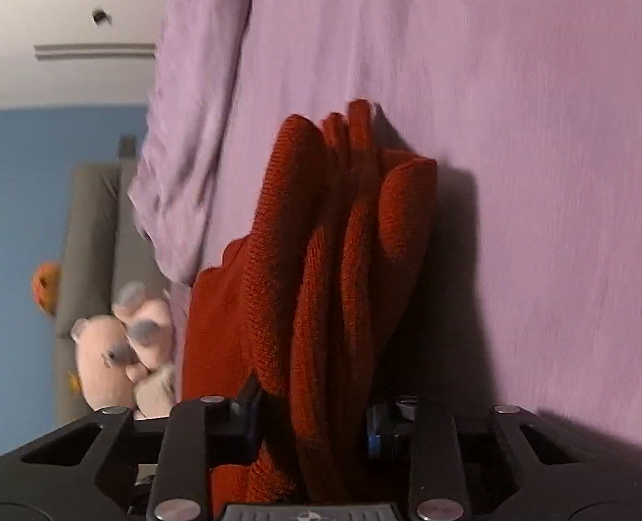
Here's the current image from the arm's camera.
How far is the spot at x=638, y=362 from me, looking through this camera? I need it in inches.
3.2 inches
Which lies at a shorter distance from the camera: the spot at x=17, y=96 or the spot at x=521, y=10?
the spot at x=521, y=10
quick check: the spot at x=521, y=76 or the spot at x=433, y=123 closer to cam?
the spot at x=521, y=76
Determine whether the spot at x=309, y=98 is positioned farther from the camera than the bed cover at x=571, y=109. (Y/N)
Y
